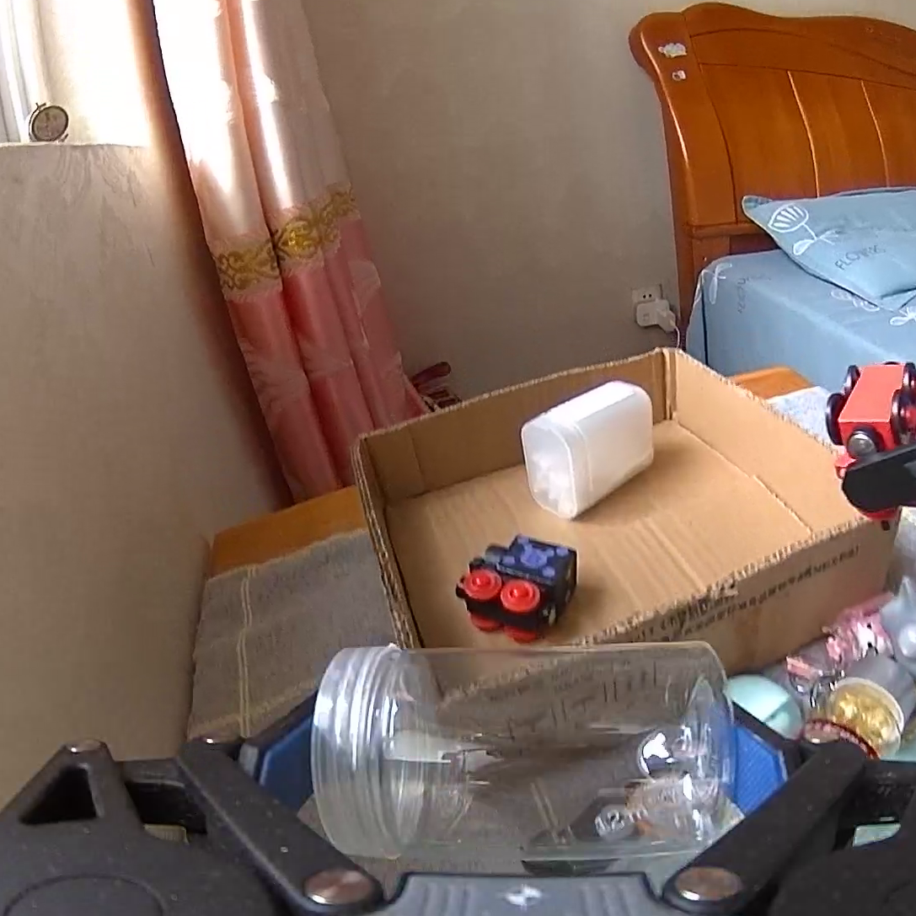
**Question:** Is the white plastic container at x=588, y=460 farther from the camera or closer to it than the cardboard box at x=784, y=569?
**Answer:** farther

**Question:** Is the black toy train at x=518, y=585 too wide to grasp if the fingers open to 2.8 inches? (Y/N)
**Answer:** N

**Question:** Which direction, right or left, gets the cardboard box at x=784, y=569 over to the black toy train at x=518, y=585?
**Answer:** left

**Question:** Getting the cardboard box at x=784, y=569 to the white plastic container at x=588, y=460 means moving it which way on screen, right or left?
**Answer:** left

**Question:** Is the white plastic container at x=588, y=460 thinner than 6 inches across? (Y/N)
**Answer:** Y

